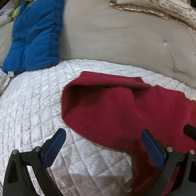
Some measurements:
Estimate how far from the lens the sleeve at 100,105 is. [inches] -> 6.5 inches.
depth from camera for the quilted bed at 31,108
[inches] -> Around 7.8 inches.
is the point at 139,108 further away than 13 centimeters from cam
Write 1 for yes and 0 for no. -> 1
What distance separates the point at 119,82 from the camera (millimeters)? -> 169 millimeters or so.
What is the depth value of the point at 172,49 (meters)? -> 0.217 meters or so.
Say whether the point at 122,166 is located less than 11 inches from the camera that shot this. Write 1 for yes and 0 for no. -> 1
